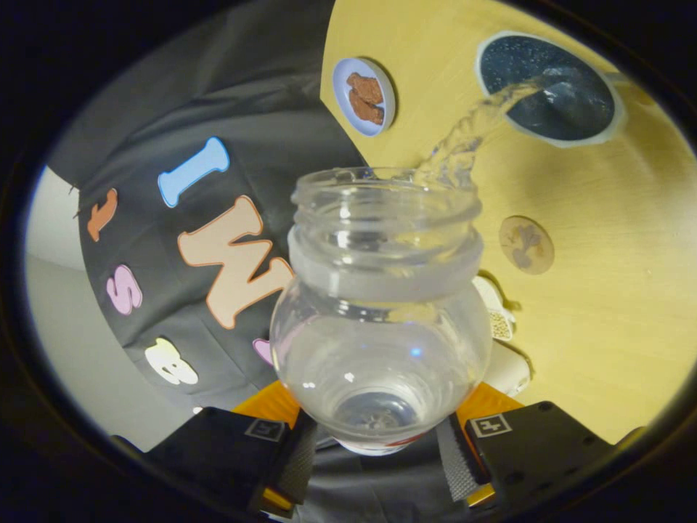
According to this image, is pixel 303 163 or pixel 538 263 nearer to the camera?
pixel 538 263

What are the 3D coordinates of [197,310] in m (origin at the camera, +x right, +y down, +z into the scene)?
(-0.502, 0.173, 0.650)

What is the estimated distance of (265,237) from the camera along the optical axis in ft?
2.180

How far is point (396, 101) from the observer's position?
294 millimetres

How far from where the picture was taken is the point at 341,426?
2.74 inches

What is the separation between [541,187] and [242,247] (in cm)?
70.5

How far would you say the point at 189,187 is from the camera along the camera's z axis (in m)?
0.648

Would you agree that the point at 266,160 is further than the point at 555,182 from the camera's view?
Yes

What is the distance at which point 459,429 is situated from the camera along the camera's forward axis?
0.202 ft

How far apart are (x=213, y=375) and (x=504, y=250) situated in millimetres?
946

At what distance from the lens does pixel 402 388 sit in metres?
0.069

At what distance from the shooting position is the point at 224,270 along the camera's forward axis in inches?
25.89

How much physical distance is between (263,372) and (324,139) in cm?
87.1

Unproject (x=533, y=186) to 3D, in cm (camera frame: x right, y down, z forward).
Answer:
(18.7, -9.4, 18.0)

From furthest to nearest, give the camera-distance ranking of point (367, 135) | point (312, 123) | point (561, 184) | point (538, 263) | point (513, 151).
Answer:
1. point (312, 123)
2. point (367, 135)
3. point (538, 263)
4. point (513, 151)
5. point (561, 184)

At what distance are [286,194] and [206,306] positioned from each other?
0.471 metres

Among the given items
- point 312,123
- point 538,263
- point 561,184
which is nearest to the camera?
point 561,184

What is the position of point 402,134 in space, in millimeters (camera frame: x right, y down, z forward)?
(84, -252, 345)

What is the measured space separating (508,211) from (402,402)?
0.898 feet

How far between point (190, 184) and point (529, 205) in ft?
2.970

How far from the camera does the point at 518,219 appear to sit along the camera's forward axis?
0.736ft

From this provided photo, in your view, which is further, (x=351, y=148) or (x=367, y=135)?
(x=351, y=148)

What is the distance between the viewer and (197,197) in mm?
652
